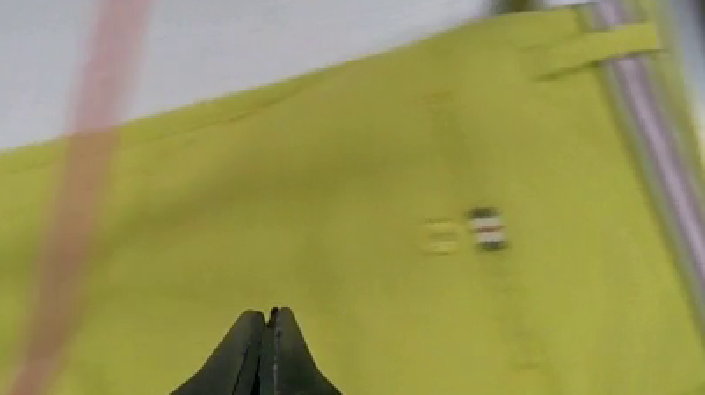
| distance, fingertips to the yellow cloth located at <319, 193> | 9in |
